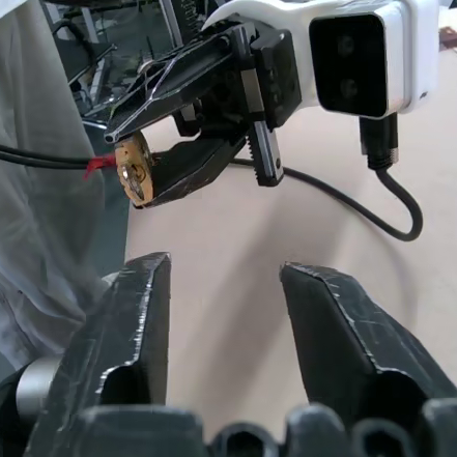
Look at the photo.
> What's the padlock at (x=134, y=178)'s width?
12 millimeters.
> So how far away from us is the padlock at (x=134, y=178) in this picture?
150 millimeters.
